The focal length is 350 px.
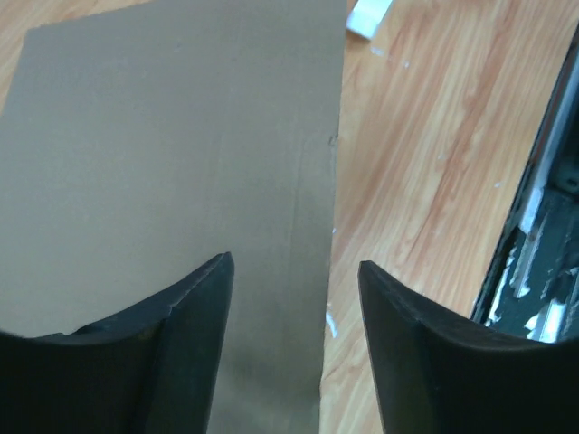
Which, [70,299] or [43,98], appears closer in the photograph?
[70,299]

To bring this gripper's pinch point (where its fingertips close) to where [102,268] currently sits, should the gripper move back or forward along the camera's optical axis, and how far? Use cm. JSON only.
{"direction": "forward", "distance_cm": 5.2}

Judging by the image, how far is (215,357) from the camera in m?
0.123

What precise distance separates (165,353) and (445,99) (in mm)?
354

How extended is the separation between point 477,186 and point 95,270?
0.317 meters

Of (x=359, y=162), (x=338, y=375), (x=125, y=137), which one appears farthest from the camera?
(x=359, y=162)

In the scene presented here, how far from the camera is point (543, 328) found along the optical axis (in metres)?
0.302

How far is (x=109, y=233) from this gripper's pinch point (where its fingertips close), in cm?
12.2

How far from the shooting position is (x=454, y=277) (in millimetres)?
306

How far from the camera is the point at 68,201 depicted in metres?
0.214

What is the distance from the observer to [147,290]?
192mm

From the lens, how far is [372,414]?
0.275 meters

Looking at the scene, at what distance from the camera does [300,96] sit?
0.206 m

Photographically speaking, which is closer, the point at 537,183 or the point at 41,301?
the point at 41,301

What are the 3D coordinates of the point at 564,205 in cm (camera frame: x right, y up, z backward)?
(25.4, 1.4, -33.0)

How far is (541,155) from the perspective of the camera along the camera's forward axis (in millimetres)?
341

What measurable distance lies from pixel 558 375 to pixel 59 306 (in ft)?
0.757

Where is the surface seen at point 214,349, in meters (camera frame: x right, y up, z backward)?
(-0.028, -0.044, -0.121)

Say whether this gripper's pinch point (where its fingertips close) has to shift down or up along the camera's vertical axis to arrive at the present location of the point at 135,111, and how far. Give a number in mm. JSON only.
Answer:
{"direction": "up", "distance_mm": 91}

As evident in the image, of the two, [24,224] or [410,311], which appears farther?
[24,224]

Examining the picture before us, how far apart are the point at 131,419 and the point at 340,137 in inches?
11.56

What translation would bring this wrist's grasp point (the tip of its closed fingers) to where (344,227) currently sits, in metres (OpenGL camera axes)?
(0.043, 0.012, -0.159)

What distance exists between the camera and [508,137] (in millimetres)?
342

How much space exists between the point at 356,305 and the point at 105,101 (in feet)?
0.797

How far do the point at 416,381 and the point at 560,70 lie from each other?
42.9 cm

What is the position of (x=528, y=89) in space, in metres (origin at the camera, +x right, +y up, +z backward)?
(0.239, 0.133, -0.357)

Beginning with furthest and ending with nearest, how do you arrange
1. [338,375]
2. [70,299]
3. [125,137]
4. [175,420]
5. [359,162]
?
[359,162], [338,375], [125,137], [70,299], [175,420]
